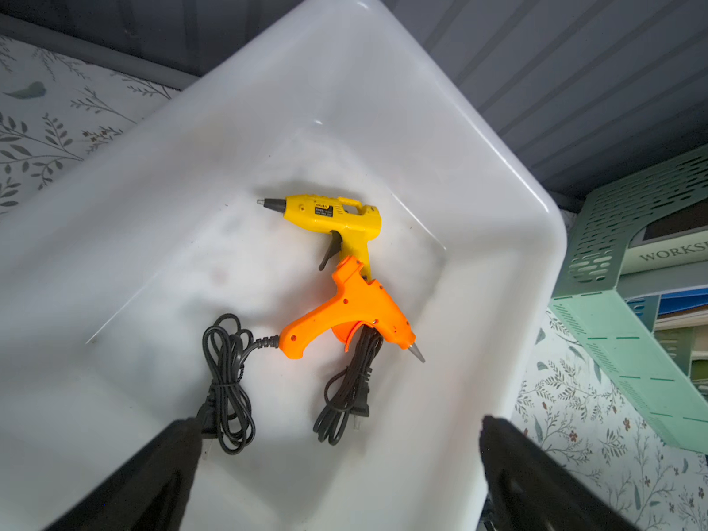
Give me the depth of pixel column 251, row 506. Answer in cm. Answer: 24.9 cm.
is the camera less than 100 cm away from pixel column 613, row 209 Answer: Yes.
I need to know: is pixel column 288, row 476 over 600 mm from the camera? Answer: No.
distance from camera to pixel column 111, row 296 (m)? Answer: 0.220 m.
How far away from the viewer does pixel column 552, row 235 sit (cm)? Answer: 29.8 cm.
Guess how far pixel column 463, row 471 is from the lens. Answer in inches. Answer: 8.5 in.
